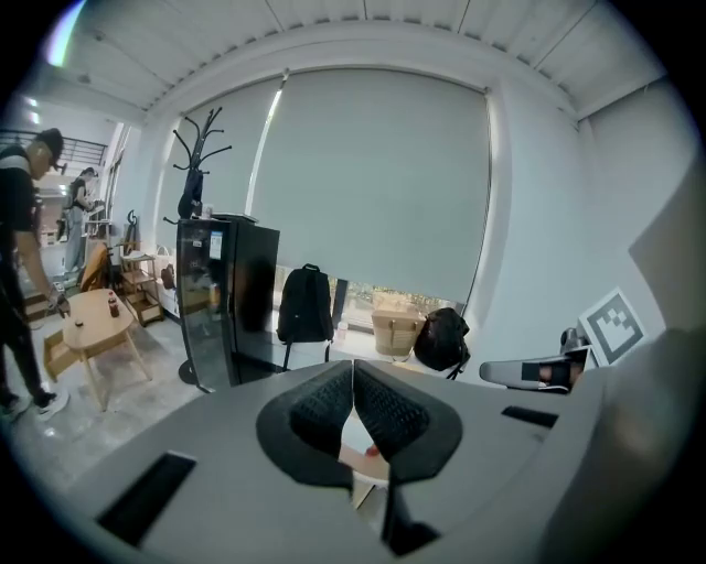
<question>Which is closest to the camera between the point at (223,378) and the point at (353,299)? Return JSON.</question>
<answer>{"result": "point at (223,378)"}</answer>
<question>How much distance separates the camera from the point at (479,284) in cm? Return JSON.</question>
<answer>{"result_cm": 102.9}</answer>
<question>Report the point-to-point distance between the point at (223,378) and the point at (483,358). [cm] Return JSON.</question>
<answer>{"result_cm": 164.7}</answer>
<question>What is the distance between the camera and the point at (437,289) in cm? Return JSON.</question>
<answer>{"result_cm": 113.3}</answer>
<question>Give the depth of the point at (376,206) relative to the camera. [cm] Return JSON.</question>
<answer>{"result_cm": 110.1}</answer>
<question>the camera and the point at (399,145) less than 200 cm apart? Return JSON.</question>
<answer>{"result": true}</answer>
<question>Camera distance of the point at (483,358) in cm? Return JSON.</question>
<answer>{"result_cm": 92.0}</answer>
